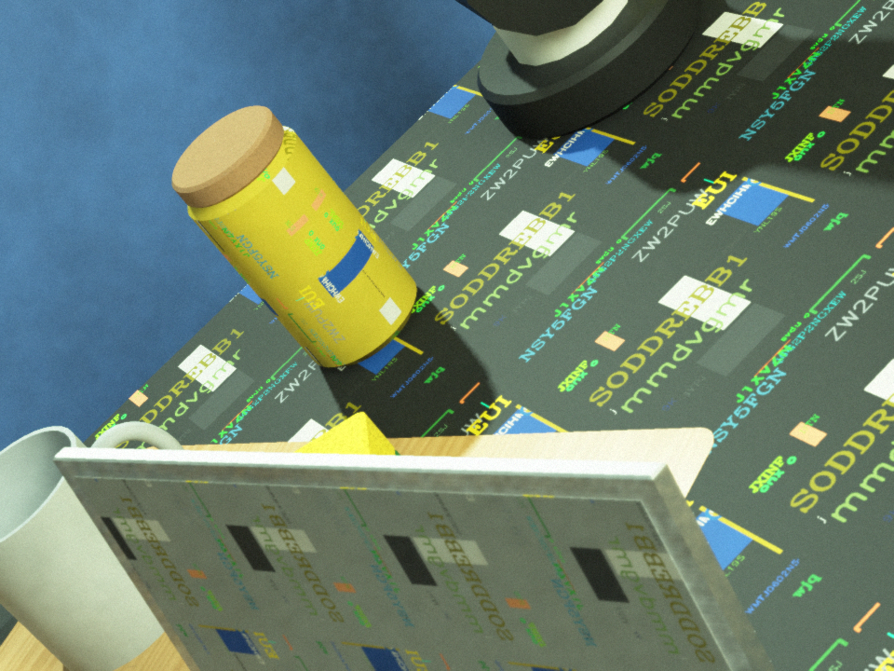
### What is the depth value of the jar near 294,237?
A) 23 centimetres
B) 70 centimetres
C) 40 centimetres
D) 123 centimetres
D) 123 centimetres

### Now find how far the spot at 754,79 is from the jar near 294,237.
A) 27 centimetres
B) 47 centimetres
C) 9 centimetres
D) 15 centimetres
A) 27 centimetres

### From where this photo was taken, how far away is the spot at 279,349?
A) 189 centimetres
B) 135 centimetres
B) 135 centimetres

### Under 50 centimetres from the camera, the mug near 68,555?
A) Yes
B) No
B) No

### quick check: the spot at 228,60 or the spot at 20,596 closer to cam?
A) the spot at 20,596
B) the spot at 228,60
A) the spot at 20,596

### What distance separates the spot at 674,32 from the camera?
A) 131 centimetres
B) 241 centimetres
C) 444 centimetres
A) 131 centimetres

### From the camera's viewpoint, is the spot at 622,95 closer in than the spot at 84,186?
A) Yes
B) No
A) Yes

